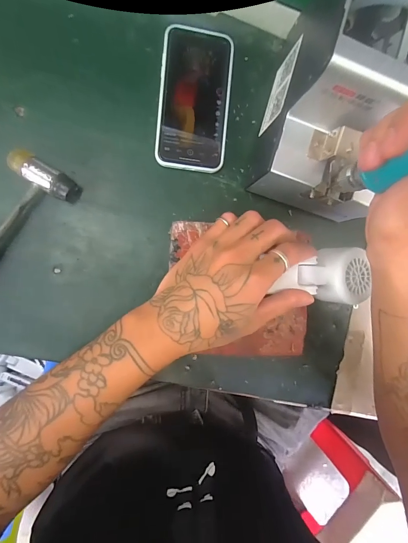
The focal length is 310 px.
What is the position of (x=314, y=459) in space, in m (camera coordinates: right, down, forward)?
(0.420, 0.714, 1.176)

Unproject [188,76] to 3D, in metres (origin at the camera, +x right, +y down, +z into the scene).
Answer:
(-0.016, -0.206, 0.329)

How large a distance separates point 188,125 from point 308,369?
12.12 inches

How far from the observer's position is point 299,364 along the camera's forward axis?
365mm

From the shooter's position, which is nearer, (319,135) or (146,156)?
(319,135)

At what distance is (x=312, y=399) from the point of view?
1.212 ft

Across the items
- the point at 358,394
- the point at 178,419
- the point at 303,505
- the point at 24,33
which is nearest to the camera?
the point at 24,33

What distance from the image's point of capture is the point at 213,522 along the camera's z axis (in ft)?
0.889

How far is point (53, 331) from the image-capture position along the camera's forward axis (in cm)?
32.1

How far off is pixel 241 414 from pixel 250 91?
436 mm

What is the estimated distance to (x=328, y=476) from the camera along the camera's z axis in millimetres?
1147

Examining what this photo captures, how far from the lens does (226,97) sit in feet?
1.107

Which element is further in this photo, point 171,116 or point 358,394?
point 358,394

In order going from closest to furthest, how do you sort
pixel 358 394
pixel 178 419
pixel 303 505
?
pixel 358 394 < pixel 178 419 < pixel 303 505

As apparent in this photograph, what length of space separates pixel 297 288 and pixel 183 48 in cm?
27.6

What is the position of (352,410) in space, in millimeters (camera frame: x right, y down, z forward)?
(180, 168, 376)

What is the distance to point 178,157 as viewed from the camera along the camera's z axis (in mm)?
333

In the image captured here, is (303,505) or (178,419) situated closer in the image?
(178,419)

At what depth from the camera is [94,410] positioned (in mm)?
252

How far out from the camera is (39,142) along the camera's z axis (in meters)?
0.317

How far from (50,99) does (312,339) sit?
0.390 metres

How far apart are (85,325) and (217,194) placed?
0.661ft

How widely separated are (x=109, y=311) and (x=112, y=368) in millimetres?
93
